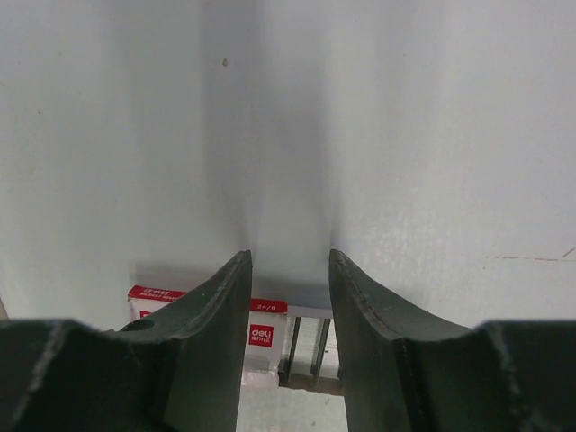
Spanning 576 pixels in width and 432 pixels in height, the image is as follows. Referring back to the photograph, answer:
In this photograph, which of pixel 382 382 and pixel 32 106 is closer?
pixel 382 382

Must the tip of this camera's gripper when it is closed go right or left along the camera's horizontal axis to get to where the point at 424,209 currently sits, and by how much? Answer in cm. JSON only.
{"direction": "right", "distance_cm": 5.5}

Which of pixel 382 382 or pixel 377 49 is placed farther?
pixel 377 49

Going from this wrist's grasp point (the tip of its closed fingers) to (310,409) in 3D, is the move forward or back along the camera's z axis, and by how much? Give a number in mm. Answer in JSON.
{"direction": "forward", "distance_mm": 22}

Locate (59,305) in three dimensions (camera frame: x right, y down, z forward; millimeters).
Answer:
(-106, 40, 159)

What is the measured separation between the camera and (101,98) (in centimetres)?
13.5

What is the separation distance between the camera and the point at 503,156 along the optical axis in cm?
13.8

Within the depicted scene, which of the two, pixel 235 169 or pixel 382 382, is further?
pixel 235 169

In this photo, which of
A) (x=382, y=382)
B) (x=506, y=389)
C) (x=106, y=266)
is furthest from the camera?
(x=106, y=266)

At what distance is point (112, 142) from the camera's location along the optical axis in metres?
0.14

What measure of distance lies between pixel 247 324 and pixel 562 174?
13.9 cm

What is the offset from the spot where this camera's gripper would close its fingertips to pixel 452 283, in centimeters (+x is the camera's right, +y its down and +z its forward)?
(7.1, 1.1, 0.3)

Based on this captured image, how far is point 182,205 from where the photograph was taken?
14.5 centimetres

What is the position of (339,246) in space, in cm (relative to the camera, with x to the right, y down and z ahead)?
(2.0, 1.2, 14.9)

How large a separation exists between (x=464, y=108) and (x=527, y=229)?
58 mm

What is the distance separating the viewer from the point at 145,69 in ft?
0.43

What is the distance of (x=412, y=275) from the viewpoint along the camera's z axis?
15.2cm

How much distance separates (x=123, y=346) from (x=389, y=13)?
0.438ft

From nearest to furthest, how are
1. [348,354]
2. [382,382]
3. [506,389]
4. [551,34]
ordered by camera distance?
[506,389], [382,382], [348,354], [551,34]

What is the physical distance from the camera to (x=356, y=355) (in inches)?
3.27

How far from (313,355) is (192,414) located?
0.10 m

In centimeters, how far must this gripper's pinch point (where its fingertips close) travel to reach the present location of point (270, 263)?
0.9

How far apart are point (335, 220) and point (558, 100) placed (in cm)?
9.6

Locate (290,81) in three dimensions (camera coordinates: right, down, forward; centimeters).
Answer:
(-0.1, -5.1, 13.2)

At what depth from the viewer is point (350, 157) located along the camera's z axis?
13.9 cm

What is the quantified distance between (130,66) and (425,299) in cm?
15.3

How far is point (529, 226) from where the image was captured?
0.14m
